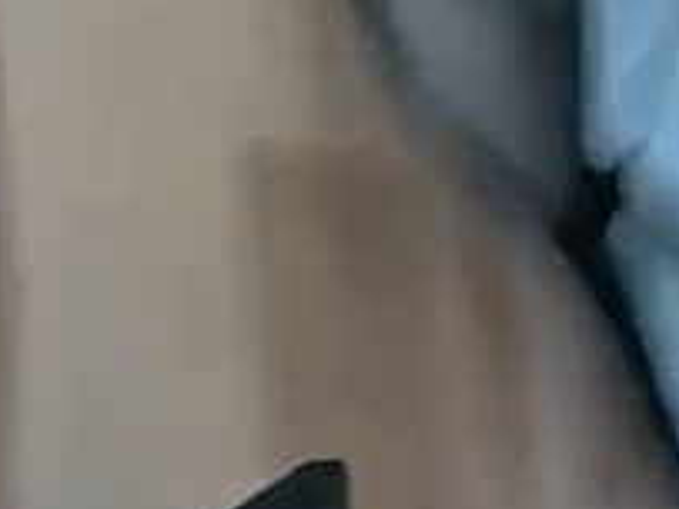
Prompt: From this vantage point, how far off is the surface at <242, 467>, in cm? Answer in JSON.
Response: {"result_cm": 17.7}

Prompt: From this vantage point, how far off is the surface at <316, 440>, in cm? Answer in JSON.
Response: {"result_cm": 18.8}

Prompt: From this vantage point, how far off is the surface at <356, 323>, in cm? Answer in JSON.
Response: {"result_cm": 20.3}

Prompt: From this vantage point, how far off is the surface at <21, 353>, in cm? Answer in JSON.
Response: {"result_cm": 15.7}

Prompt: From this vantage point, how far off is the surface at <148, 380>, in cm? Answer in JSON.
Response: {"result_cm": 16.9}

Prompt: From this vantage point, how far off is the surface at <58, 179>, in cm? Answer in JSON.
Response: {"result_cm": 16.8}

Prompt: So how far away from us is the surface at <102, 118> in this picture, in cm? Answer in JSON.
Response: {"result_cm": 17.6}

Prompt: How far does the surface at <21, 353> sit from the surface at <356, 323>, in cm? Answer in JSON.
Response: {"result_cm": 6.6}

